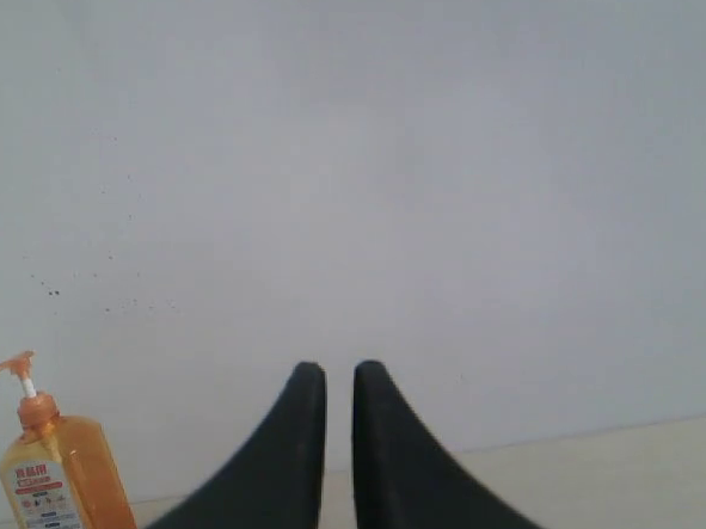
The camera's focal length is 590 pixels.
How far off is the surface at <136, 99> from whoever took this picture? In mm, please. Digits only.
700
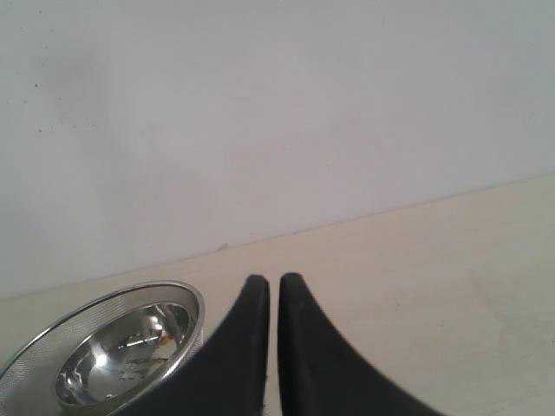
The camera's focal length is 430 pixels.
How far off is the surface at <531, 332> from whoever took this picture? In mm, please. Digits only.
393
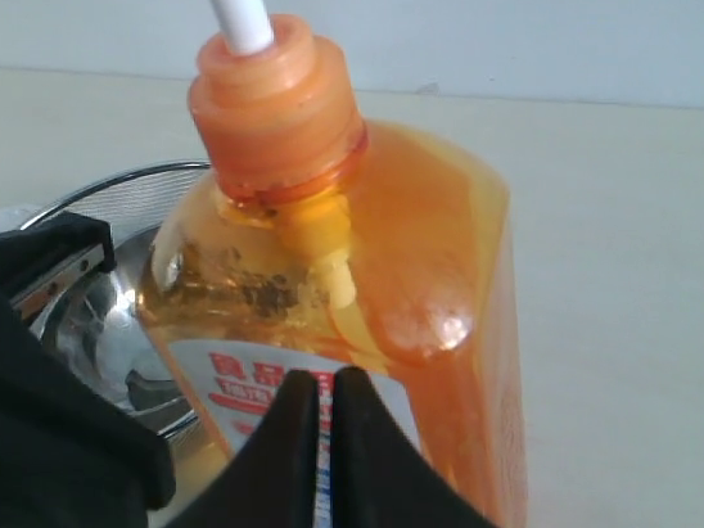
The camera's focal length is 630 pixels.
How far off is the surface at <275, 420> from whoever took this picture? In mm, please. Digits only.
94
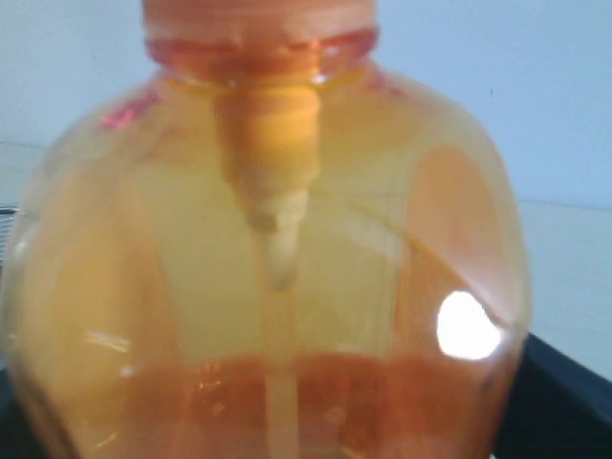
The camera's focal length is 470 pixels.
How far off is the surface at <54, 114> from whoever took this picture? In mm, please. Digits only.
531
